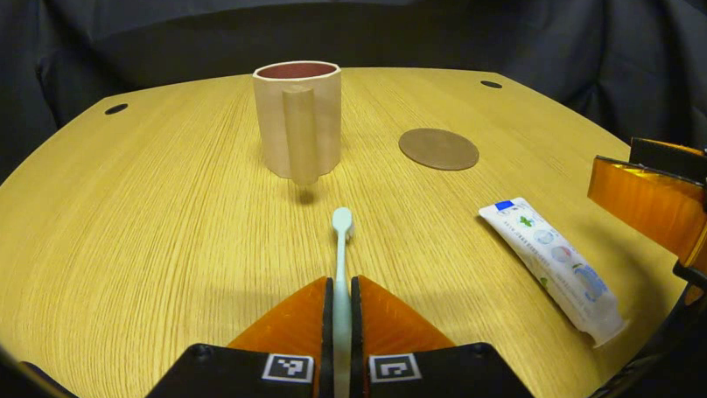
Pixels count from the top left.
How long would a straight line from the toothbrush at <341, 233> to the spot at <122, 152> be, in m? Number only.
0.315
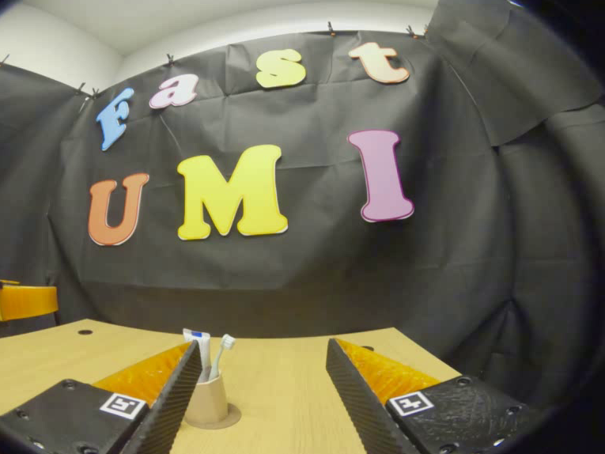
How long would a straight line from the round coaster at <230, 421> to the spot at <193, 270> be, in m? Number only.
0.531
